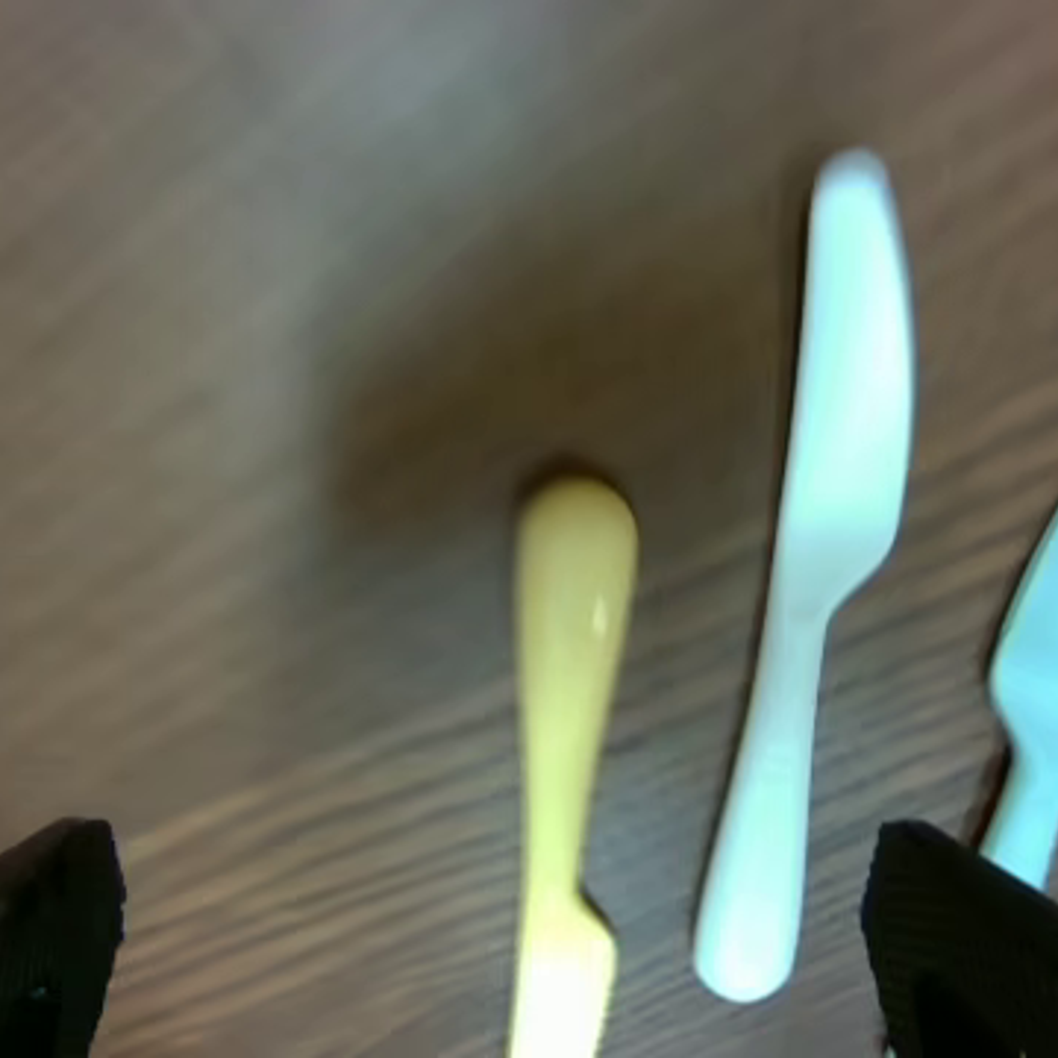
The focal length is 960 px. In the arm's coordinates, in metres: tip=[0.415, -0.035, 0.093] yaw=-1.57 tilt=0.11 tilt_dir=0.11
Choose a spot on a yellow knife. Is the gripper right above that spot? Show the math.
Yellow knife: at (580, 524)
Where the gripper would land: (485, 551)
Offset right in the picture ≈ 0.018 m
Offset up in the picture ≈ 0.007 m
Picture right, in the arm's axes = (cos(yaw), sin(yaw)) = (cos(-1.57), sin(-1.57)) = (0.001, -1.000)
Picture up, in the arm's axes = (-sin(yaw), cos(yaw)) = (1.000, 0.001)
Move = offset right · picture right + offset up · picture up = 0.018 · (0.001, -1.000) + 0.007 · (1.000, 0.001) = (0.007, -0.018) m
Goal = tip + move = (0.415, -0.035) + (0.007, -0.018) = (0.422, -0.053) m
Distance to move = √(0.007² + (-0.018)²) = 0.019 m
Lined up (within 0.02 m)? 0.019 < 0.02, so yes
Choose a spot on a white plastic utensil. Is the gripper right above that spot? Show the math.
White plastic utensil: at (847, 456)
Where the gripper would land: (485, 551)
Offset right in the picture ≈ 0.066 m
Offset up in the picture ≈ 0.020 m
Picture right, in the arm's axes = (cos(yaw), sin(yaw)) = (cos(-1.57), sin(-1.57)) = (0.001, -1.000)
Picture up, in the arm's axes = (-sin(yaw), cos(yaw)) = (1.000, 0.001)
Move = offset right · picture right + offset up · picture up = 0.066 · (0.001, -1.000) + 0.020 · (1.000, 0.001) = (0.020, -0.066) m
Goal = tip + move = (0.415, -0.035) + (0.020, -0.066) = (0.435, -0.101) m
Distance to move = √(0.020² + (-0.066)²) = 0.069 m
Lined up (within 0.02 m)? 0.069 ≥ 0.02, so no
